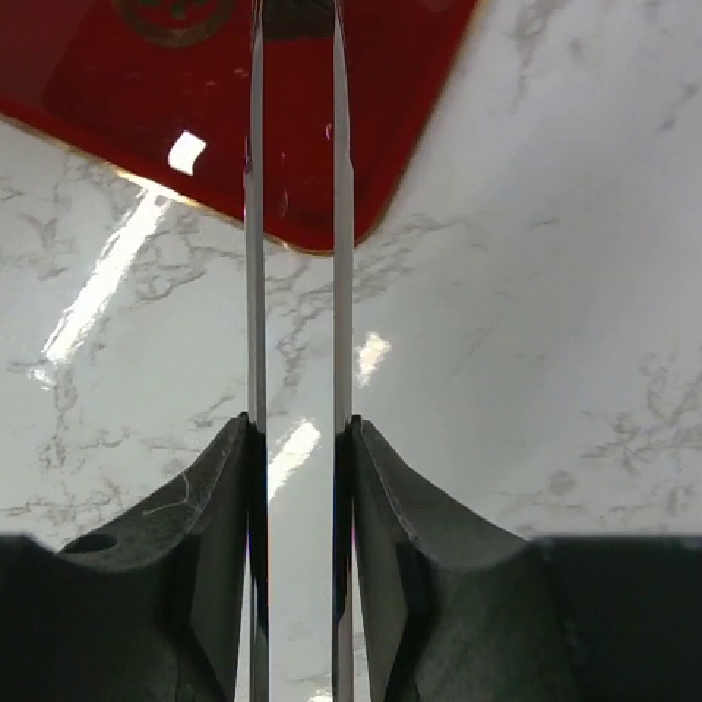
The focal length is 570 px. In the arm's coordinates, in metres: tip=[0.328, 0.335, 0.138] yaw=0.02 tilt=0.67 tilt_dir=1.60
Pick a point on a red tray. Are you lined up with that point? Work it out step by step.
Red tray: pixel (136, 81)
Going straight down, the gripper lands at: (304, 344)
Error right in the image ~ -0.072 m
Error up in the image ~ 0.115 m
Image right, in the arm's axes = (cos(yaw), sin(yaw)) = (cos(0.02), sin(0.02)) = (1.000, 0.020)
Image up, in the arm's axes = (-sin(yaw), cos(yaw)) = (-0.020, 1.000)
Move = error right * image right + error up * image up = -0.072 * (1.000, 0.020) + 0.115 * (-0.020, 1.000) = (-0.074, 0.114) m
New position = tip + move = (0.328, 0.335) + (-0.074, 0.114) = (0.254, 0.449) m
Length of the move = sqrt((-0.074)**2 + 0.114**2) = 0.136 m
Lined up (within 0.02 m)? 0.136 >= 0.02, so no
